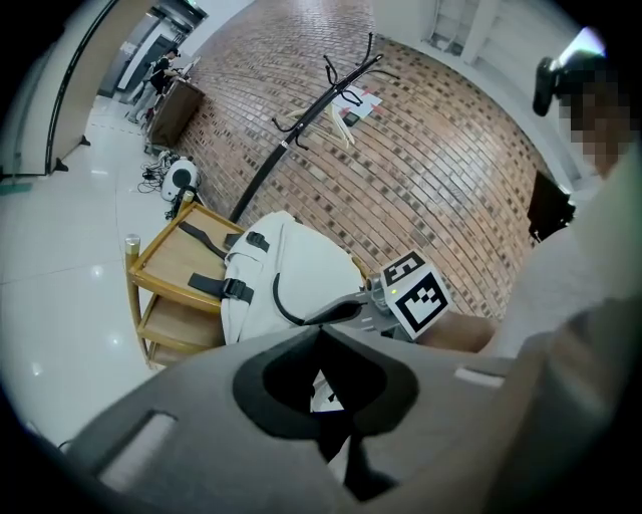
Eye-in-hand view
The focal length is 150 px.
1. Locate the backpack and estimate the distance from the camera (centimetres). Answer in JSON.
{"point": [292, 272], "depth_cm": 32}
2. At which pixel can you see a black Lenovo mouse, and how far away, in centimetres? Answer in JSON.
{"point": null, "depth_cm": null}
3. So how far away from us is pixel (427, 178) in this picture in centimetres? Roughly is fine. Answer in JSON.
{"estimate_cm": 72}
